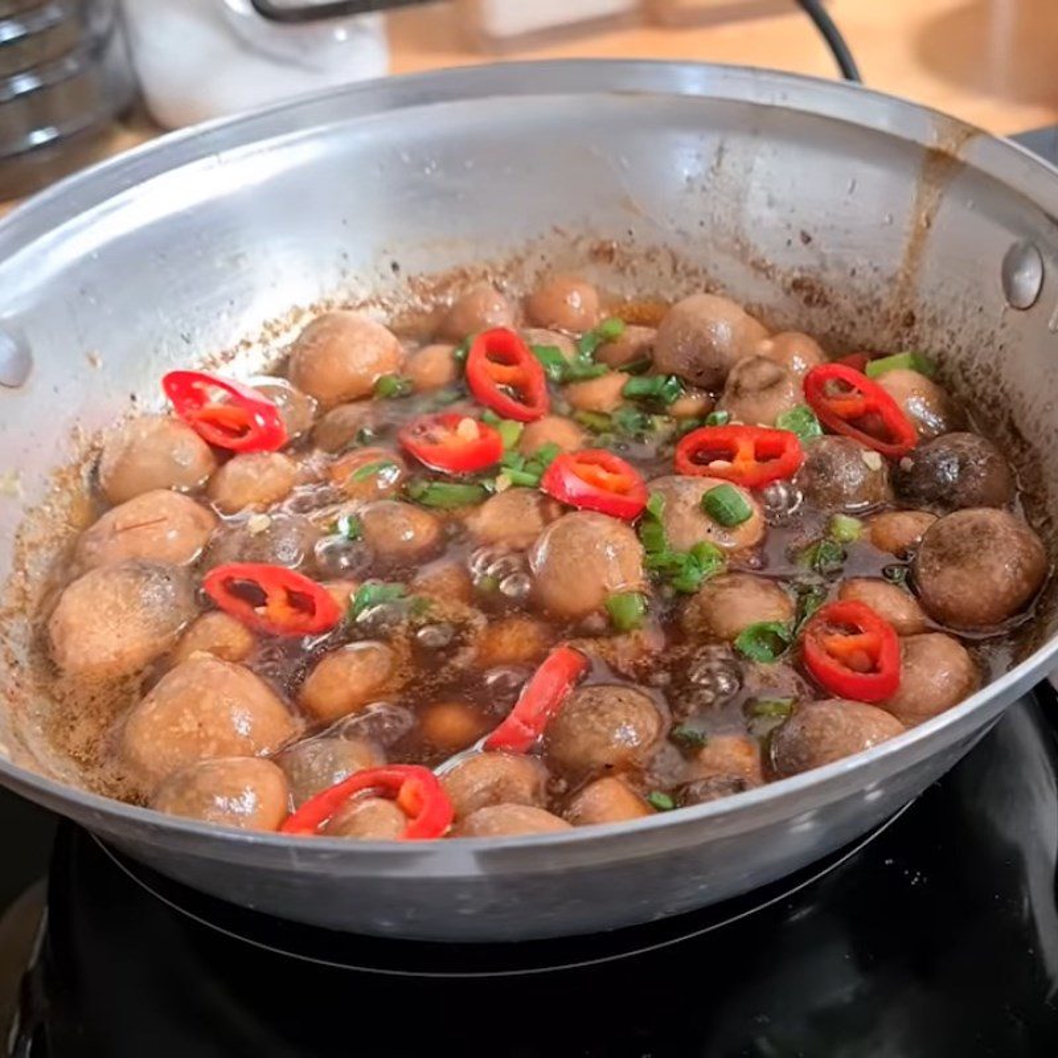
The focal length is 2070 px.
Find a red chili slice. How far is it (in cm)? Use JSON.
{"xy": [389, 784], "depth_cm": 46.5}
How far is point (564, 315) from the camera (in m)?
0.62
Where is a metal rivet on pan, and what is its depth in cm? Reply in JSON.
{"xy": [1022, 274], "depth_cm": 53.6}
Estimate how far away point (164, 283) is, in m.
0.59
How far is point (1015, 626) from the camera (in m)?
0.50
